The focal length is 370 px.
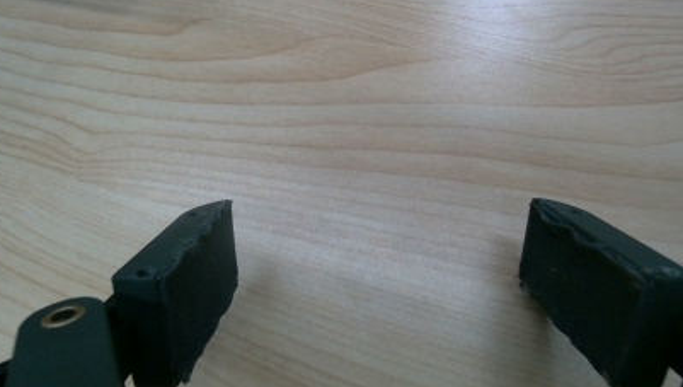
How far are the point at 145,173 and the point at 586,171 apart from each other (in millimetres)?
144

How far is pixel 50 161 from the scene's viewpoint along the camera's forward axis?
5.26 inches

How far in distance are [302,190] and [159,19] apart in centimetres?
11.3

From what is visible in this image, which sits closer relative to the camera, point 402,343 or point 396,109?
point 402,343

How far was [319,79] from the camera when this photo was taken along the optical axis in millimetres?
141

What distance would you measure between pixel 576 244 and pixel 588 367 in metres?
0.04

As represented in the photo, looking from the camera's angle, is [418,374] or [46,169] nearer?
[418,374]

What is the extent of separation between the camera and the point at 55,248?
0.12 meters

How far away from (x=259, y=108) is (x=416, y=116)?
5.7 centimetres

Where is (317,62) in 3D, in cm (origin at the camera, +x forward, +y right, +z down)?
(14.5, -0.9, -5.1)

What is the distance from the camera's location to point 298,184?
0.394 feet

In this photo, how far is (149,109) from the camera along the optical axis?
0.14 m

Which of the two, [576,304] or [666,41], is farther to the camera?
[666,41]

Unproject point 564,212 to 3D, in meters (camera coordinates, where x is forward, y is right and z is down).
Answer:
(0.077, 0.047, 0.004)

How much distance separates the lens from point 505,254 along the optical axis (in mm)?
104

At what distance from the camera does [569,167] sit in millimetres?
115

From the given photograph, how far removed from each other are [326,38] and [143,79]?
75mm

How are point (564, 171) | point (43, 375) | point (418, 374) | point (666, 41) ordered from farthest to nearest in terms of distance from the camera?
1. point (666, 41)
2. point (564, 171)
3. point (418, 374)
4. point (43, 375)

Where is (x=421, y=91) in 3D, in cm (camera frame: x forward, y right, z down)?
(13.4, 2.9, -3.7)

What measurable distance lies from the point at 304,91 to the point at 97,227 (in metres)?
0.08

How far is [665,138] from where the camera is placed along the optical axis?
11.6 centimetres

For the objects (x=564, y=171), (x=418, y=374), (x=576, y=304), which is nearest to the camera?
(x=576, y=304)

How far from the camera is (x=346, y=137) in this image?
0.13 meters
